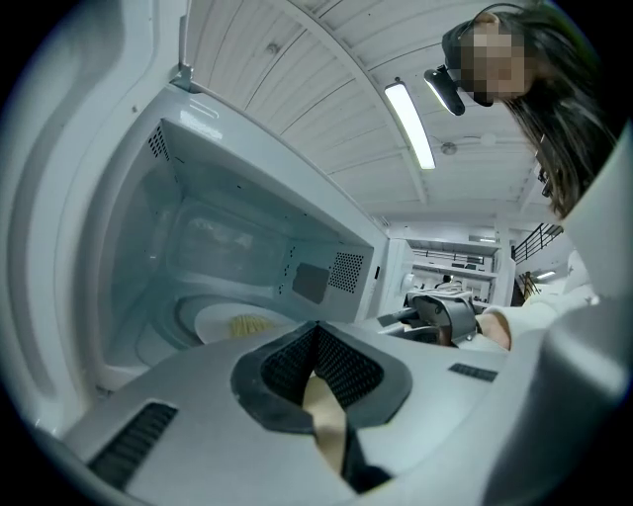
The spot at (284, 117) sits 167 centimeters from the camera.
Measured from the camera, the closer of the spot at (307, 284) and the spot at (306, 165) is the spot at (306, 165).
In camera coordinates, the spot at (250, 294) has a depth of 37 centimeters.
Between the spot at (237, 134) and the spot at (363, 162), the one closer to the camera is the spot at (237, 134).
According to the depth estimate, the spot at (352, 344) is 7 centimeters from the camera.
